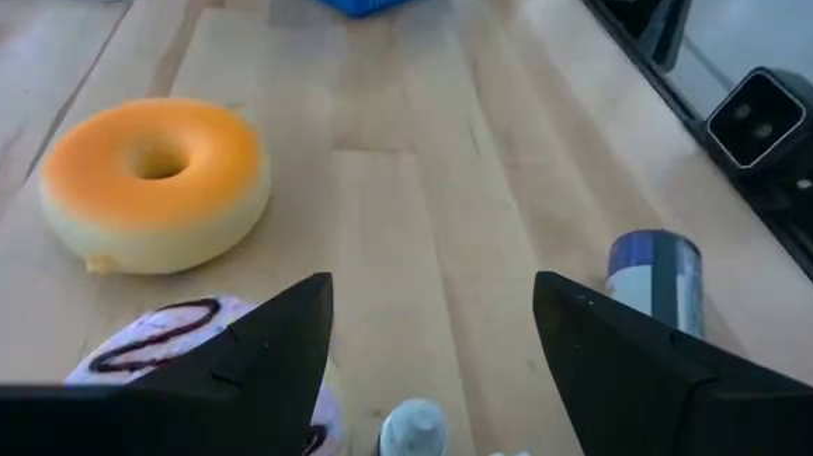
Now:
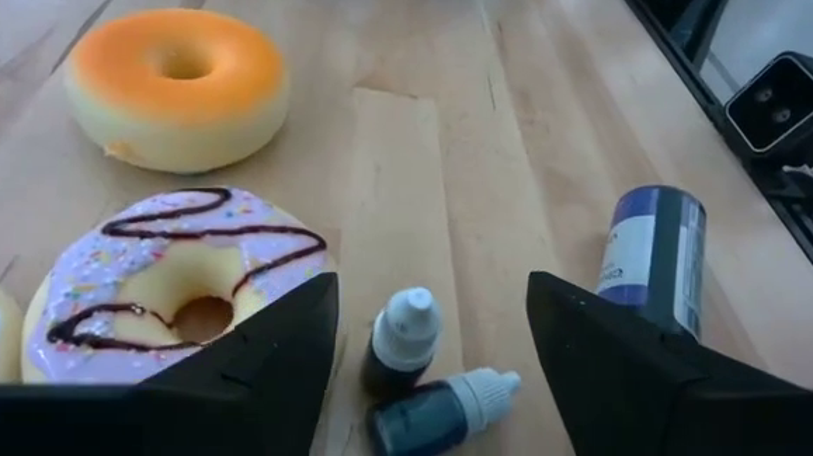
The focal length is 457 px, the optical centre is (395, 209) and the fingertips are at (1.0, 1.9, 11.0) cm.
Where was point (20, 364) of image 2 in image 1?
out of view
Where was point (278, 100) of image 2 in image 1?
[258, 183]
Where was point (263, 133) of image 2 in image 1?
[247, 221]
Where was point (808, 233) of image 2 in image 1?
[803, 247]
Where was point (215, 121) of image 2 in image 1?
[196, 221]
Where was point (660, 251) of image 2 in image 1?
[660, 306]
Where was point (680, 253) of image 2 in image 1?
[679, 305]
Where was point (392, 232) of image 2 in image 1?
[386, 308]
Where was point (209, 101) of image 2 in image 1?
[188, 198]
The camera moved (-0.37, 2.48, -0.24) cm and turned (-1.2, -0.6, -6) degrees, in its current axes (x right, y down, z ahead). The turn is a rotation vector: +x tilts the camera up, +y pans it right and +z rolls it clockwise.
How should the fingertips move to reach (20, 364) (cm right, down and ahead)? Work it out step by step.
In image 1: out of view, so can't triangulate
Depth ≈ 10.6 cm
Right of the camera = (x - centre x) * depth / focal length = (20 - 395) * 10.6 / 457 = -8.7 cm
Down from the camera = (y - centre y) * depth / focal length = (364 - 209) * 10.6 / 457 = 3.6 cm
From the fingertips = (right, down, depth) - fingertips = (-8.7, 3.6, 10.6) - (1.0, 1.9, 11.0) = (-9.7, 1.7, -0.4) cm
Between the fingers? no
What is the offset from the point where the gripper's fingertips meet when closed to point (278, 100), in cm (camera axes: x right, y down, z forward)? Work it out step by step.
In image 1: (258, 183)
Lens distortion: small
With the camera's turn undone = (258, 183) rotated by (1.2, 0.6, 6) degrees = (267, 160)
Shift in y = 160 - 100 = 60 px
Pixels from centre = 160 - 209 = -49 px
Depth = (focal length * move down - pixels from centre * move ahead) / shift = (457 * 2.48 - (-49) * (-0.24)) / 60 = (1133.36 - 11.76) / 60 = 1121.6 / 60 = 18.7 cm
Right of the camera = (x - centre x) * depth / focal length = (278 - 395) * 18.7 / 457 = -4.8 cm
Down from the camera = (y - centre y) * depth / focal length = (100 - 209) * 18.7 / 457 = -4.5 cm
From the fingertips = (right, down, depth) - fingertips = (-4.8, -4.5, 18.7) - (1.0, 1.9, 11.0) = (-5.8, -6.4, 7.7) cm
Between the fingers? no
